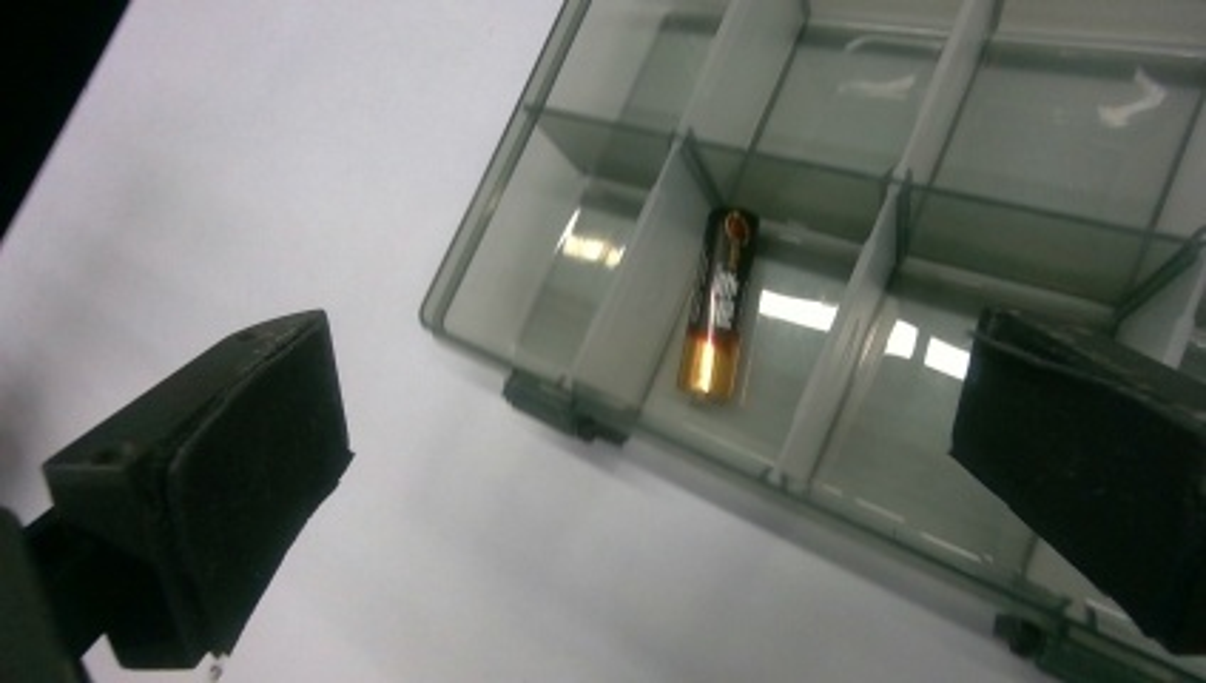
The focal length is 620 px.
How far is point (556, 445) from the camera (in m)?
0.180
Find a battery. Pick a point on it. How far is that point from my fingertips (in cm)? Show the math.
Where the fingertips would meet: at (650, 377), depth ≈ 11.2 cm
Battery: at (729, 234), depth ≈ 16.4 cm
Ahead = object depth − fingertip depth = 16.4 − 11.2 = 5.2 cm
Right of the fingertips ≈ 2.5 cm
Down from the fingertips ≈ -3.5 cm
Distance = √(ahead² + right² + down²) = √(5.2² + 2.5² + (-3.5)²) = 6.7 cm
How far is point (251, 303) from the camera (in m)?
0.254
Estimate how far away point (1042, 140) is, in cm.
14.8
